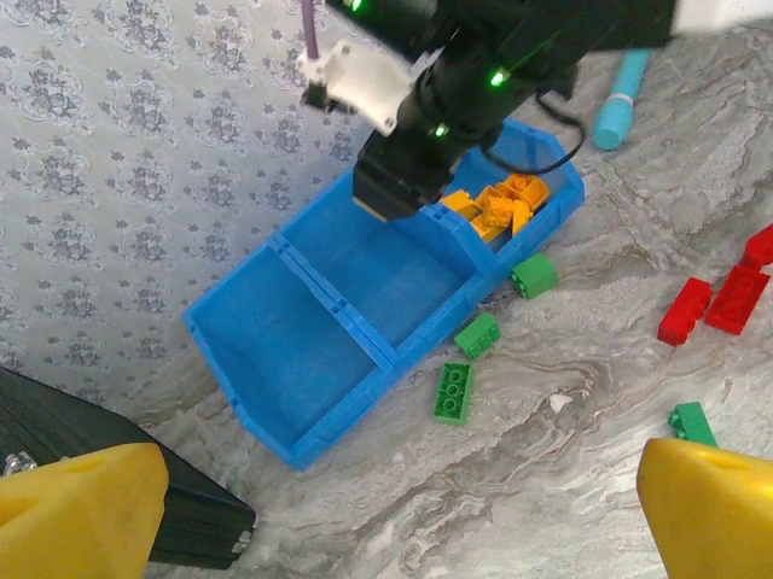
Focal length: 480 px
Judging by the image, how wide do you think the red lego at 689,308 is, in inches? 1.1 inches
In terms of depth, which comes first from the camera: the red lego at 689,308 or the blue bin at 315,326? The red lego
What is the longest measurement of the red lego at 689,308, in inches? 2.7 inches
